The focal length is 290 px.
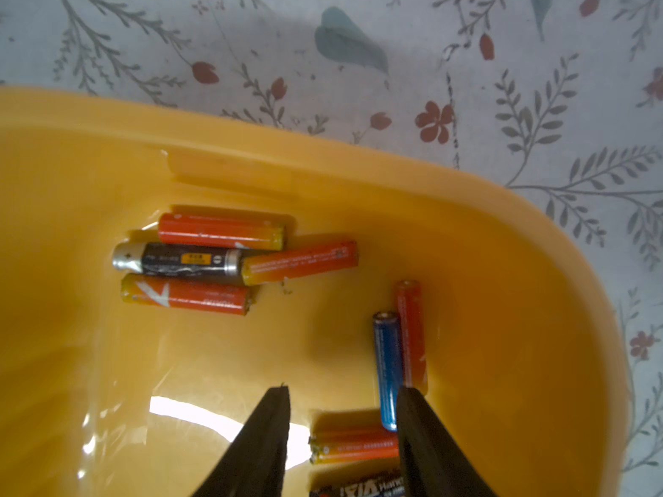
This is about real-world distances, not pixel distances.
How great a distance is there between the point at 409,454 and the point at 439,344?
0.046 meters

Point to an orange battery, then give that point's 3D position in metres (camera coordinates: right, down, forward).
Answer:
(352, 446), at (0.009, 0.075, 0.116)

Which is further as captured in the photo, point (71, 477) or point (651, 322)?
point (651, 322)

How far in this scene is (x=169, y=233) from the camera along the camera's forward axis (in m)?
0.103

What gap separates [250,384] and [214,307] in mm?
36

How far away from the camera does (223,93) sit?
111 millimetres

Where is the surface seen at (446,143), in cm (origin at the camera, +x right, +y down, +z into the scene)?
(4.9, -4.2, 11.9)

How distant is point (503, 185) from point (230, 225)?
11.5 centimetres

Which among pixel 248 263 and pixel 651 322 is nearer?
pixel 248 263

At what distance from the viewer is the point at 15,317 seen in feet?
0.287

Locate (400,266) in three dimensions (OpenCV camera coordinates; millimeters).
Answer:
(29, 7, 118)

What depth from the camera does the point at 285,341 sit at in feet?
0.387

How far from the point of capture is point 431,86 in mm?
117

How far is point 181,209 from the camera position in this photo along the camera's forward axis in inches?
4.29

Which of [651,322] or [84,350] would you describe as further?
[651,322]

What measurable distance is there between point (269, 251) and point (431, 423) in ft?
0.244

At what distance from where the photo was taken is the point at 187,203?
10.9cm

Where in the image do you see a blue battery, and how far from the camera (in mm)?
[387,369], 112 mm

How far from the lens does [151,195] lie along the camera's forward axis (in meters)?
0.106
